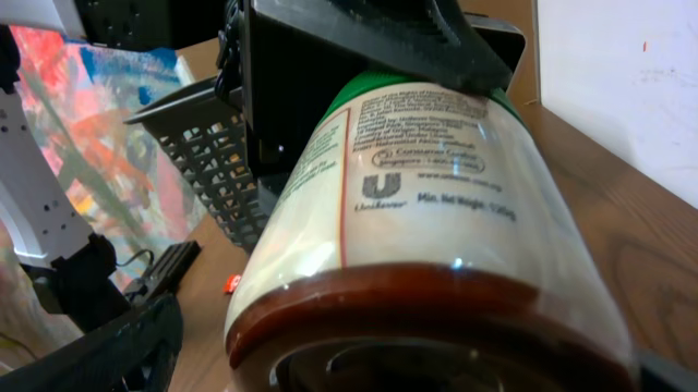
Figure out the distance from the fingertips to the green-lidded jar. Give it in inches. No need to be exact. Leave out the unit.
Answer:
2
Going by the picture from the wrist, should the gripper shift up or shift down to point at the label at x=420, y=186?
Answer:
up
For alignment with the label at x=420, y=186, would you move the gripper left or right?
Answer:
right
